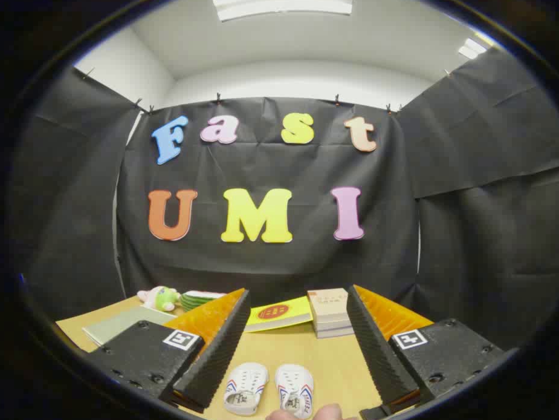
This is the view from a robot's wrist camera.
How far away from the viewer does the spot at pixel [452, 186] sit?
Close to 74.9 centimetres.
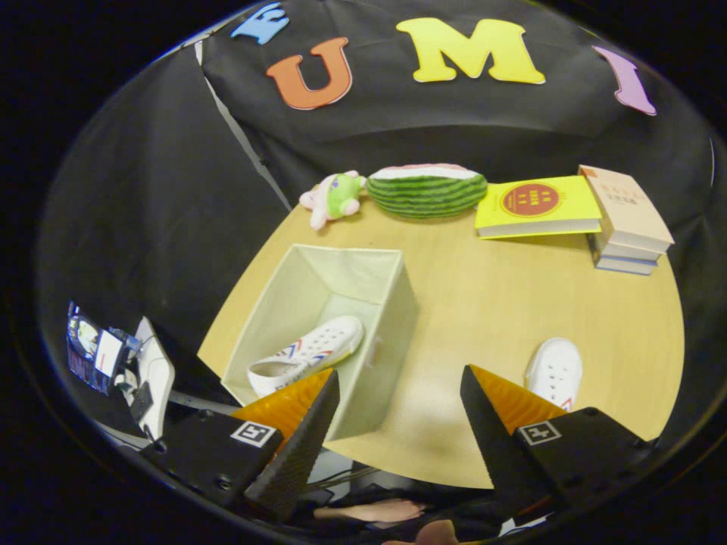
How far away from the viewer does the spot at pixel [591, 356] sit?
Close to 24.8 centimetres.
